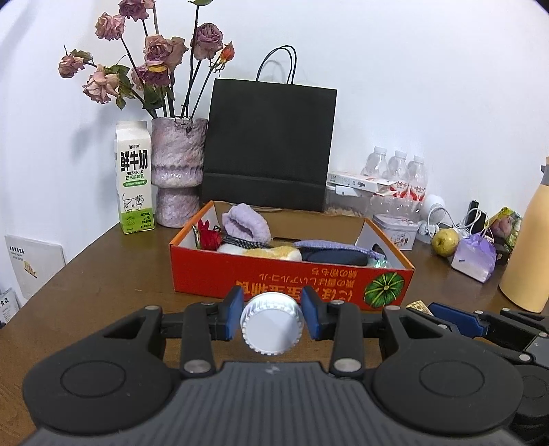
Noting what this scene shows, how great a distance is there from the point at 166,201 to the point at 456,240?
0.667 metres

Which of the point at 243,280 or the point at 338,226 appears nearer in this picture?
the point at 243,280

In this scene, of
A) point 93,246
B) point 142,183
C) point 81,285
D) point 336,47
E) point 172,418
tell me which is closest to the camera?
point 172,418

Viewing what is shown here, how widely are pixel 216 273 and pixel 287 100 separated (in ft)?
1.159

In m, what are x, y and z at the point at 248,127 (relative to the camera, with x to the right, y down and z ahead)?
(-0.047, -0.198, 0.475)

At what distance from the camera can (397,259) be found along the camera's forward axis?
35.2 centimetres

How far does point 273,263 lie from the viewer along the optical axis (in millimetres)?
300

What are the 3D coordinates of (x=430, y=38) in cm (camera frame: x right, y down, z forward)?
(45.2, -54.6, 47.3)

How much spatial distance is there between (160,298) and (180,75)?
521mm

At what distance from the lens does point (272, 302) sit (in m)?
0.133

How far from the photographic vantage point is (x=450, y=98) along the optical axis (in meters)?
0.538

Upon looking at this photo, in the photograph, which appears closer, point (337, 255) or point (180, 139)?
point (337, 255)

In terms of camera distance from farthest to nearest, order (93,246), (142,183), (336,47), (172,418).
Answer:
(336,47) → (142,183) → (93,246) → (172,418)

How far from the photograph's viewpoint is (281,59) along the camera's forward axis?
1.697ft

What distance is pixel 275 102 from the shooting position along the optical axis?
45.8cm

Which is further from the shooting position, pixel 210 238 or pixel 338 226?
pixel 338 226

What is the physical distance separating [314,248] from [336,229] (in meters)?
0.155

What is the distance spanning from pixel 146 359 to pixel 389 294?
328 mm

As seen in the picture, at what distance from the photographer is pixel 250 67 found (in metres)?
0.520

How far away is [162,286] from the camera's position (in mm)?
334

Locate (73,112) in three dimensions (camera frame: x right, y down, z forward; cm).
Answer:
(-58.1, -33.9, 51.8)

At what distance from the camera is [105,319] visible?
0.248 metres

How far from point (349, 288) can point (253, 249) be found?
139 millimetres
